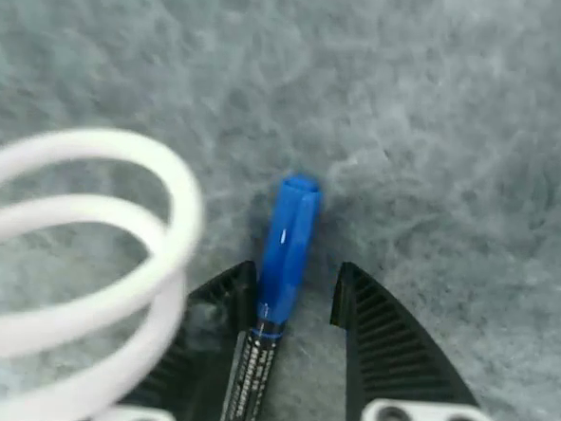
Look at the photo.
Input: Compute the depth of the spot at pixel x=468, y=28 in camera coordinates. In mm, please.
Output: approximately 106 mm
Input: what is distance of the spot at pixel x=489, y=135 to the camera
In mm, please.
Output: approximately 110 mm
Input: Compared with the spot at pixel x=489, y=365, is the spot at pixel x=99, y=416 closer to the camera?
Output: yes
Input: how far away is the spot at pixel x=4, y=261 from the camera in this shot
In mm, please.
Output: approximately 146 mm
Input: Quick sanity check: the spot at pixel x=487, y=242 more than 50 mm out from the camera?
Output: yes
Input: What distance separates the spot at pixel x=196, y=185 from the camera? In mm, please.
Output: approximately 129 mm
